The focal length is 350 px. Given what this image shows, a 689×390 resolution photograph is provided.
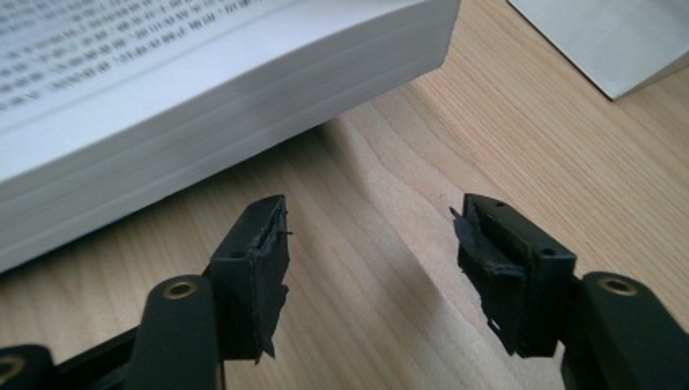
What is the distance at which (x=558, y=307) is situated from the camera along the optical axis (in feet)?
0.22

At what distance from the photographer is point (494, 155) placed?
5.67 inches

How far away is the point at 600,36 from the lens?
0.19 meters

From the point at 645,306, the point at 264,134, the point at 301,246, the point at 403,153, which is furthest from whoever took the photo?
the point at 403,153

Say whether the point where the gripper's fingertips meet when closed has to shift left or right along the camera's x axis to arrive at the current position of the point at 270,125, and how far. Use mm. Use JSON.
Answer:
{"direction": "left", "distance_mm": 29}

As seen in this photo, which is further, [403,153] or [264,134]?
[403,153]

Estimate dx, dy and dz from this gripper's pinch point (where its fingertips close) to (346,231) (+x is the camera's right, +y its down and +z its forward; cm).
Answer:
(-0.8, 0.6, 0.9)

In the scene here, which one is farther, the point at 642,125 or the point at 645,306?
the point at 642,125

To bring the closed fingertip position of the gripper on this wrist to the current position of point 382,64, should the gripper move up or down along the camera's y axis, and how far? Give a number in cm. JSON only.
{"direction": "up", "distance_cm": 4.2}

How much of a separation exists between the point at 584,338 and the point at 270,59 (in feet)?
0.27

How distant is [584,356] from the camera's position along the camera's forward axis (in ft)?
0.20

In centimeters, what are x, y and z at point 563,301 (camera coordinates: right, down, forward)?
(4.2, 2.0, 6.7)

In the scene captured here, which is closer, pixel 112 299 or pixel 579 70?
pixel 112 299

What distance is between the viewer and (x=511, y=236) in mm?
74

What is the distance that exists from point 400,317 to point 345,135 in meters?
0.07

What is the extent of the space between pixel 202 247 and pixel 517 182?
0.12 metres

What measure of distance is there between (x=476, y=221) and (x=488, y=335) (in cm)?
4.6

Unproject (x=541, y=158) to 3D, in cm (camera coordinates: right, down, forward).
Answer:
(8.2, -1.5, 14.6)

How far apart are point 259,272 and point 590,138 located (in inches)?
6.23

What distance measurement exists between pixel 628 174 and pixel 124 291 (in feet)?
0.64

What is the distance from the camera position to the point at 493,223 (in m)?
0.08

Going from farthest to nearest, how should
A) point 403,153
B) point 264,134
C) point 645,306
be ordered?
1. point 403,153
2. point 264,134
3. point 645,306

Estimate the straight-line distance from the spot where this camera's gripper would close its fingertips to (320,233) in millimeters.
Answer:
20

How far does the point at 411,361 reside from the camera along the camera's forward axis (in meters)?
0.11

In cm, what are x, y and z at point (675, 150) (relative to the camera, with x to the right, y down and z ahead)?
(14.8, -2.0, 15.7)

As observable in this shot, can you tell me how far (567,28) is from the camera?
0.610 feet

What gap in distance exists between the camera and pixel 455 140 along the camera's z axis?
0.14 meters
